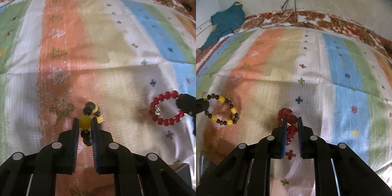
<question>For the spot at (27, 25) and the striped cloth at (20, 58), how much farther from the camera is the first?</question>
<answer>Approximately 4.6 cm.</answer>
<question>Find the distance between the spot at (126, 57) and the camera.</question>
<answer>27.3 cm or so.</answer>
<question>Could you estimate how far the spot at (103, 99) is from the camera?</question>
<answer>Somewhere near 22.6 cm.</answer>
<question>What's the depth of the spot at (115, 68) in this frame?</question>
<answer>Close to 25.6 cm.</answer>
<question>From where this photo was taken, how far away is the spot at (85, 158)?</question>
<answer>Roughly 17.8 cm.</answer>
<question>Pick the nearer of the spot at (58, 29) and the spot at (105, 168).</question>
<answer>Closer: the spot at (105, 168)</answer>
